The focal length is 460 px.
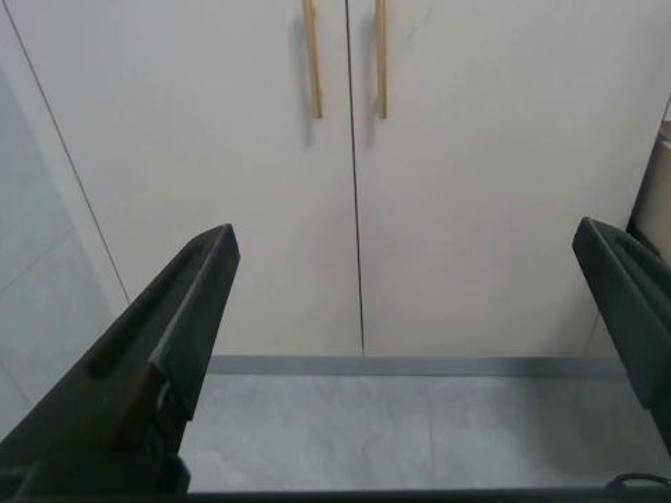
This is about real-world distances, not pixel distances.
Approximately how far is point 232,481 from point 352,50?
29.15 inches

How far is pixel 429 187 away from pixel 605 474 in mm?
609

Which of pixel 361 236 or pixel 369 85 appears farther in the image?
pixel 361 236

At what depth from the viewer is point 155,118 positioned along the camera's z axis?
0.625m

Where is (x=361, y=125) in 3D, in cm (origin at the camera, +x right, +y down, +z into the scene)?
(3.5, -16.8, 60.7)

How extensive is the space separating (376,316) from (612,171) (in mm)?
440

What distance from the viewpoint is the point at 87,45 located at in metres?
0.579

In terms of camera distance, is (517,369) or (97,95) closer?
(97,95)

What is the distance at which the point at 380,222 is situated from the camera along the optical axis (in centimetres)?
69.3

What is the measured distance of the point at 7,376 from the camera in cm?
60.9

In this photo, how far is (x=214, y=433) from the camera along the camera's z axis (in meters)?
0.904

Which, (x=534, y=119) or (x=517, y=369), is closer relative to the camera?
(x=534, y=119)

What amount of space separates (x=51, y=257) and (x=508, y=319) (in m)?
0.730

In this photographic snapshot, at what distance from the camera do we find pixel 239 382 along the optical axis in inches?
38.61

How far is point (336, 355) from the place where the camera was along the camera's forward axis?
34.42 inches

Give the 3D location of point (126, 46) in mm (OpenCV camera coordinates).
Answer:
(-253, -249, 575)

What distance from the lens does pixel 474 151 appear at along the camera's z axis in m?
0.614

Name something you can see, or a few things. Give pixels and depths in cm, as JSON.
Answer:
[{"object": "cabinet doors", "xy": [343, 139], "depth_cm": 62.1}]
